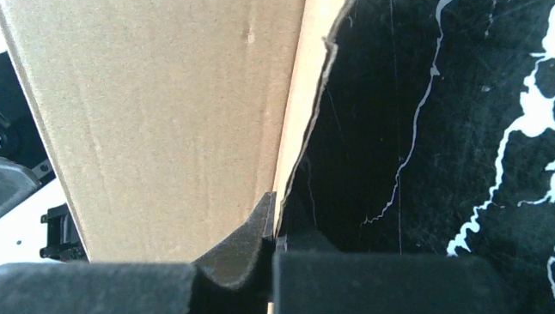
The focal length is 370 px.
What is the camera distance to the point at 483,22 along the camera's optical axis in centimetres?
8.1

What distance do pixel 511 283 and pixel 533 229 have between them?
0.014 metres

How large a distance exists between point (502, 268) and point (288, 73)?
0.077m

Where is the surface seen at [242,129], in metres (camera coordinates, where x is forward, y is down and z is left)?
(0.129, -0.009, 0.012)

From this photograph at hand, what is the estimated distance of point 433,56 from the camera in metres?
0.094

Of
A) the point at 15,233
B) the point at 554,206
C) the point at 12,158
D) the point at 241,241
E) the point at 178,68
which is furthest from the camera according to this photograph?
the point at 15,233

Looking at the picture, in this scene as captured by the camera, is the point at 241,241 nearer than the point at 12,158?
Yes

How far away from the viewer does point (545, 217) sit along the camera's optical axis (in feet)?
0.230

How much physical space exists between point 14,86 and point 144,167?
234 mm

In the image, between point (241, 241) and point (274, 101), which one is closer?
point (241, 241)

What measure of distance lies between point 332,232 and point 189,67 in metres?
0.081

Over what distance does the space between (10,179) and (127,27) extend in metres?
0.162

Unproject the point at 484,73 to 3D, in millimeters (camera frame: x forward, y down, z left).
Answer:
(81, -19, -47)

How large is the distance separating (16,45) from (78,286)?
0.106m

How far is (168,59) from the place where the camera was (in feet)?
0.365

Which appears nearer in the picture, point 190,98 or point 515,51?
point 515,51

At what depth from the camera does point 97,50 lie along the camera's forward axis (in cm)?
11.1

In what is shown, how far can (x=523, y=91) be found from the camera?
73 millimetres

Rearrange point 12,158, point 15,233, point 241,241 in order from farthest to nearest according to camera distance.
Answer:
point 15,233, point 12,158, point 241,241

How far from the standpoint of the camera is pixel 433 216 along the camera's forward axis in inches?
3.83

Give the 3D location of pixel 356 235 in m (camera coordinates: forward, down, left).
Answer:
(0.130, 0.028, -0.028)

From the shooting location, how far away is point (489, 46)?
0.261 ft

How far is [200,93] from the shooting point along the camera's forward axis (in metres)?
0.119
